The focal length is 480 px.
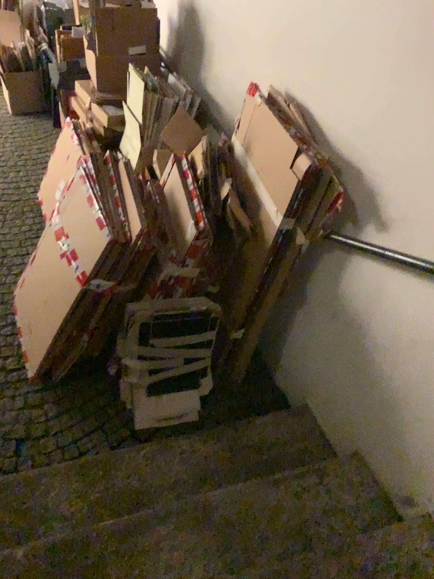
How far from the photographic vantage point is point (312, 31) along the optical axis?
5.62 feet

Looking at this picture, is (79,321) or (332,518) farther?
(79,321)

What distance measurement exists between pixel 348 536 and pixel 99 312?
4.13ft

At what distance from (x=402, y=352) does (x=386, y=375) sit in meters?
0.13

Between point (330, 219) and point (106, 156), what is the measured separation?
108 cm

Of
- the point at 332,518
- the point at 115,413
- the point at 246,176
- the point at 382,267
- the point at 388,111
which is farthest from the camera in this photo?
the point at 115,413

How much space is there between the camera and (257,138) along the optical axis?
1.91 meters

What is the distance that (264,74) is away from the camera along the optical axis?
2047mm

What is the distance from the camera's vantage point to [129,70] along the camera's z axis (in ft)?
8.50

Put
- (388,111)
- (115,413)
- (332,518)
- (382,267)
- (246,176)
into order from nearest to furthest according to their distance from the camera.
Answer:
(388,111) → (382,267) → (332,518) → (246,176) → (115,413)

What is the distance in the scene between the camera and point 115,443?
205cm

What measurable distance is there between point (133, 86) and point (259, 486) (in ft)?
6.71

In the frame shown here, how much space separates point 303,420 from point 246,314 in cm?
52

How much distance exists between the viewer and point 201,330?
2.11 m

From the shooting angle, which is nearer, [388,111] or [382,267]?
[388,111]

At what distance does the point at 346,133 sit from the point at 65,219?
1172 mm

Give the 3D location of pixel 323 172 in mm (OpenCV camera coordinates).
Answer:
(373, -389, 1675)

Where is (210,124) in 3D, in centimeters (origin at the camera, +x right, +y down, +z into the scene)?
(-3, -83, 251)

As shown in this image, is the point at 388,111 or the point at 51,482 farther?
the point at 51,482

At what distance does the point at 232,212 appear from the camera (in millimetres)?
1995

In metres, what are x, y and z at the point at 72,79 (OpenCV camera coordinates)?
(-0.99, -1.41, 3.32)

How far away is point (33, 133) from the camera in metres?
3.88

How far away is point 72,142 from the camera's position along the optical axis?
2.65 meters
